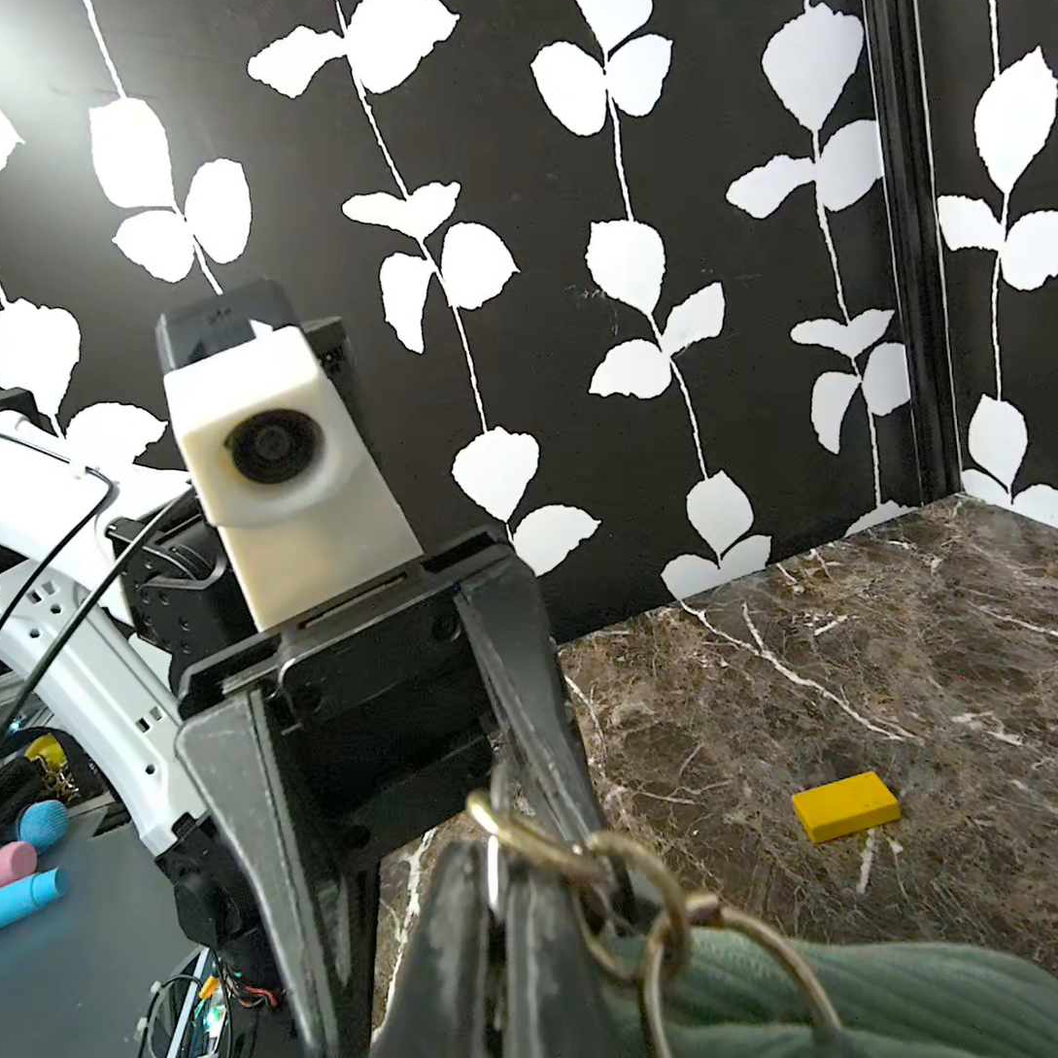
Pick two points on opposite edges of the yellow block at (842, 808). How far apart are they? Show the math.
True size ≈ 6.3 cm
Edge pixels: (800, 822), (892, 793)
Size in the image = √((892 - 800)² + (822 - 793)²) = 96 px
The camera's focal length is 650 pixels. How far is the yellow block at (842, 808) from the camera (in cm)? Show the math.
Depth = focal length × true size / size in the image = 650 × 6.3 / 96 = 42.7 cm
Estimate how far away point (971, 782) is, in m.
0.438
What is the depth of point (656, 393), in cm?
72.6
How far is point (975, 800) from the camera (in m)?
0.426
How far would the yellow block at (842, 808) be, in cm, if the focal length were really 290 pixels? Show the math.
Depth = focal length × true size / size in the image = 290 × 6.3 / 96 = 19.0 cm
